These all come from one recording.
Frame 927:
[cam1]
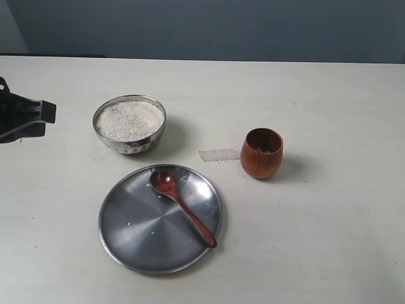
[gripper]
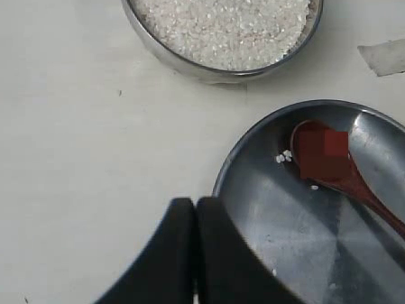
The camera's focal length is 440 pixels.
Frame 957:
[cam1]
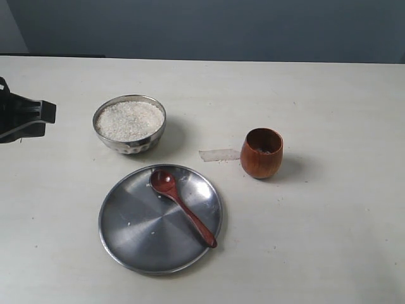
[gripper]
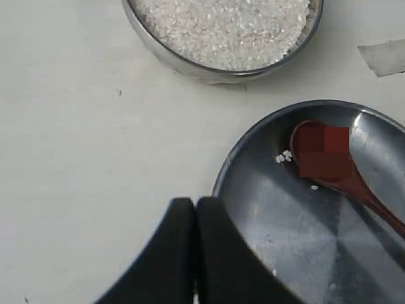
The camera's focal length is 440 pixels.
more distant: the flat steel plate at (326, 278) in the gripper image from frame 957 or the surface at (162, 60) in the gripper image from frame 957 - the flat steel plate at (326, 278) in the gripper image from frame 957
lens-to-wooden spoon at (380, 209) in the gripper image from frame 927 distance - 32.8 cm
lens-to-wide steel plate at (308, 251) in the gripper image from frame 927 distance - 32.6 cm
